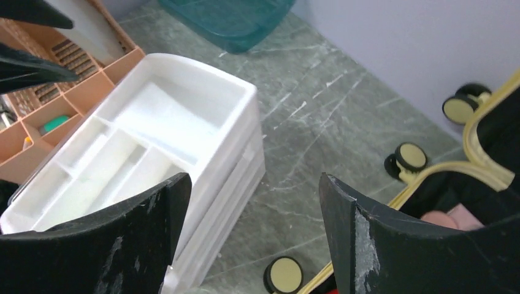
Operator: From the tips of the fingers, how far forward along the approach axis is the wheel located at (x=284, y=272) in cm?
Robot: About 2.8 centimetres along the axis.
Operator: Is the wheel located at (x=284, y=272) left or right of the gripper, and by how much in cm?
Robot: It's 3.4 centimetres to the right.
